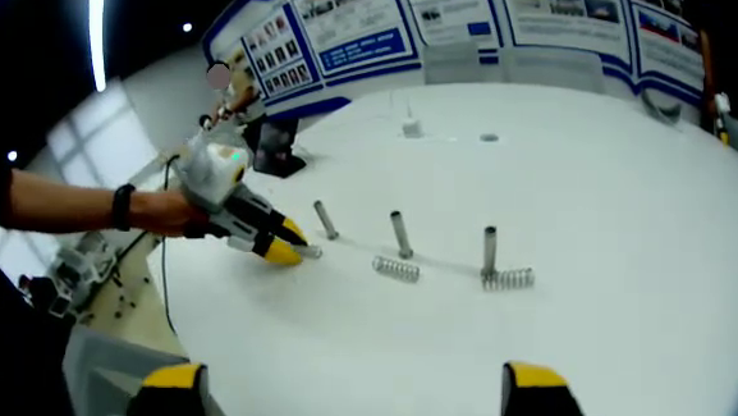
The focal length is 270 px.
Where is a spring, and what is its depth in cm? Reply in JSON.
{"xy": [400, 270], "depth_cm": 28.2}
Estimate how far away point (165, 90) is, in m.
3.013
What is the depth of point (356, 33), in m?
1.975
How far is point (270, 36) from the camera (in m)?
2.441
